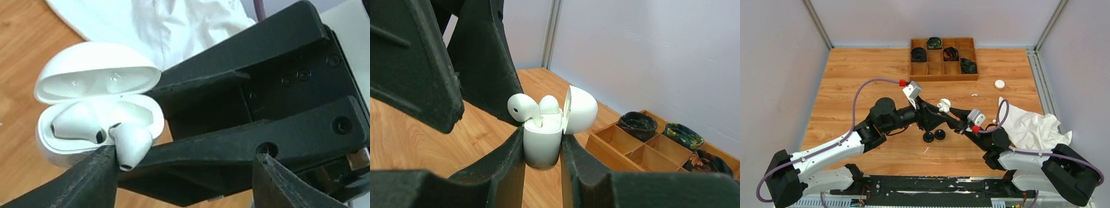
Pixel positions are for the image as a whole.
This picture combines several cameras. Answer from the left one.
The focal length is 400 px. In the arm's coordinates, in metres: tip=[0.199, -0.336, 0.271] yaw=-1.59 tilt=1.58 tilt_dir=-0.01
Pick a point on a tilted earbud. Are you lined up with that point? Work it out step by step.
Tilted earbud: at (129, 143)
Going straight down, the gripper lands at: (168, 172)
Offset right in the picture ~ -0.021 m
Offset up in the picture ~ -0.001 m
Picture right, in the arm's axes = (cos(yaw), sin(yaw)) = (cos(-1.59), sin(-1.59)) = (-0.019, -1.000)
Picture up, in the arm's axes = (-sin(yaw), cos(yaw)) = (1.000, -0.019)
Move = offset right * picture right + offset up * picture up = -0.021 * (-0.019, -1.000) + (-0.001) * (1.000, -0.019) = (-0.001, 0.021) m
Target = tip + move = (0.199, -0.336) + (-0.001, 0.021) = (0.198, -0.315) m
Length of the move = sqrt((-0.001)**2 + 0.021**2) = 0.021 m
Lined up (within 0.02 m)? 0.021 >= 0.02, so no
